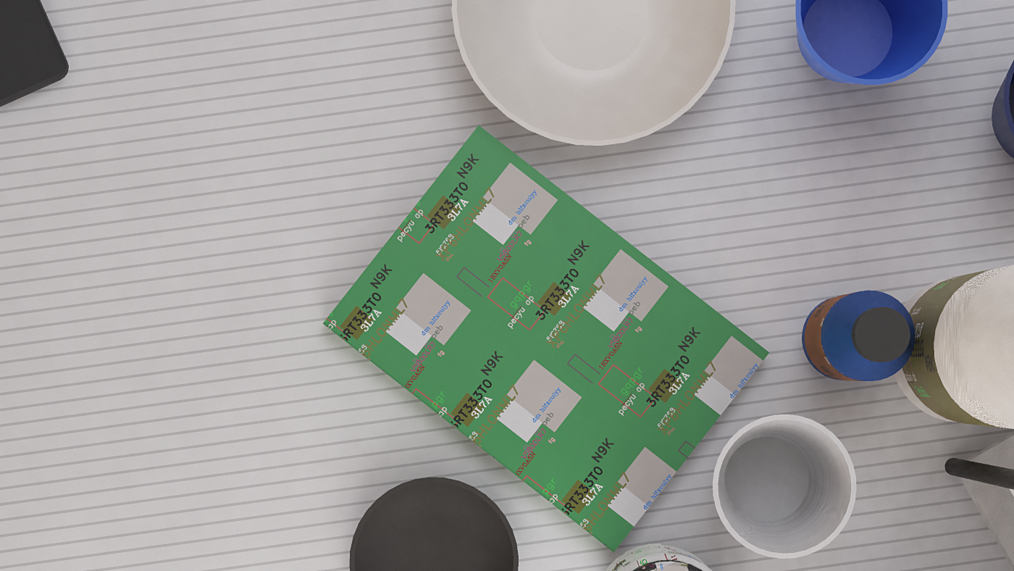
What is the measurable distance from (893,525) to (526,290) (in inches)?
10.34

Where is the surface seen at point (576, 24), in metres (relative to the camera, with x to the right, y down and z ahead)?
(0.042, -0.158, 1.487)

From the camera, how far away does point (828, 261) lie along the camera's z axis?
148.6 centimetres

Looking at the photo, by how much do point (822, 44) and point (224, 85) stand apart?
14.26 inches

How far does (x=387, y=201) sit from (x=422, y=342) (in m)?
0.090

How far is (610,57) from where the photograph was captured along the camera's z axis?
4.876 feet

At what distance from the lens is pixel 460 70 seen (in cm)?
149.0

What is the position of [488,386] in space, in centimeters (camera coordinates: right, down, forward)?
(-1.1, 6.0, 146.7)

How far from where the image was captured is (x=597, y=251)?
1.470m

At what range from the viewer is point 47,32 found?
1.478 m

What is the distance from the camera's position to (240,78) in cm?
149.0

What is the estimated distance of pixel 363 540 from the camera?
1.465 m

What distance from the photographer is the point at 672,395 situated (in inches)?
57.74

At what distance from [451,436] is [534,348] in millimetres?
75
